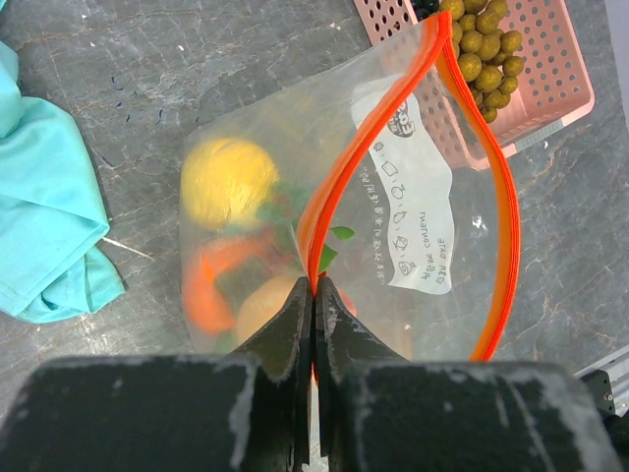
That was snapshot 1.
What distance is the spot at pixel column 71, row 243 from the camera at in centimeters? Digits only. 30.5
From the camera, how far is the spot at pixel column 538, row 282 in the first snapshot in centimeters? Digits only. 51.0
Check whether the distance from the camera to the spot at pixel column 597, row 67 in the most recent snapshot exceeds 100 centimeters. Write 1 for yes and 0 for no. 0
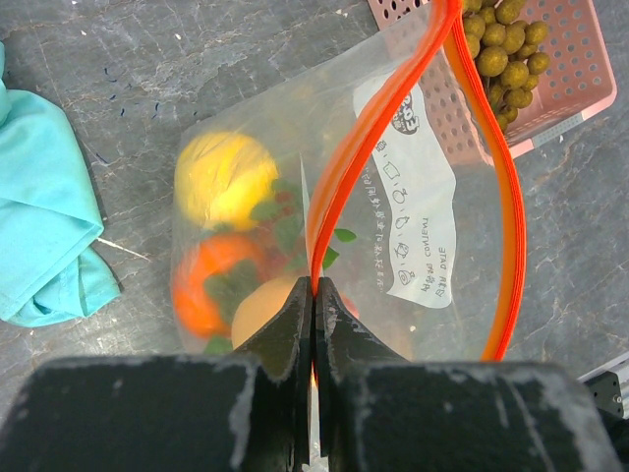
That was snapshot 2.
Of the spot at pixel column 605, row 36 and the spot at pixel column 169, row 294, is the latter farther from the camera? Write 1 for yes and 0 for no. 0
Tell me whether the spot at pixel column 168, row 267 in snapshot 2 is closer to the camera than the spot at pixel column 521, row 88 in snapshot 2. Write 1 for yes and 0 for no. 1
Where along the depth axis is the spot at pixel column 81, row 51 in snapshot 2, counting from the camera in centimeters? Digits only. 30.6
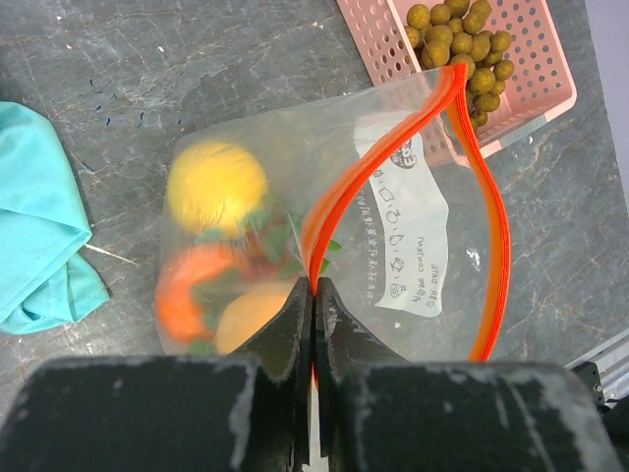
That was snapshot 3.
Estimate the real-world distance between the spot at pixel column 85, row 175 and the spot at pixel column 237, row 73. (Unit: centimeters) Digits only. 16.7
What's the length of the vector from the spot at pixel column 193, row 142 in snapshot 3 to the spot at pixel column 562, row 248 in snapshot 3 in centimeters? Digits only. 51.4
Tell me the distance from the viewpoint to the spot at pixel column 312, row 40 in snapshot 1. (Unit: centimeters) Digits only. 40.1
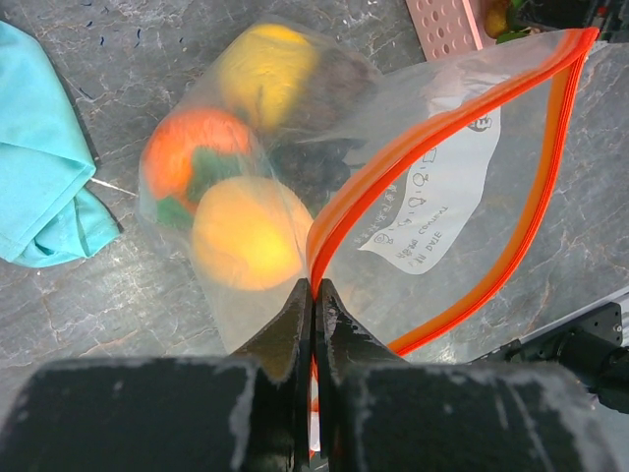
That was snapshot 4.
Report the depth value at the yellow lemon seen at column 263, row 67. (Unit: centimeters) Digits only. 30.0
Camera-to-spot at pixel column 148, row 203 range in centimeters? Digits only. 30.7
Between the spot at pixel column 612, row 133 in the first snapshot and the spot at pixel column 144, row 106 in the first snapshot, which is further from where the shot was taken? spot at pixel column 612, row 133 in the first snapshot
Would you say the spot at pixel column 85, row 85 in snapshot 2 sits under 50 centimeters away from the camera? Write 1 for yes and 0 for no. 1
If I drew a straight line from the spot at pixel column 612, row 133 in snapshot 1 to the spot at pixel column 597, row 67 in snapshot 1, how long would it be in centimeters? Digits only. 10.1
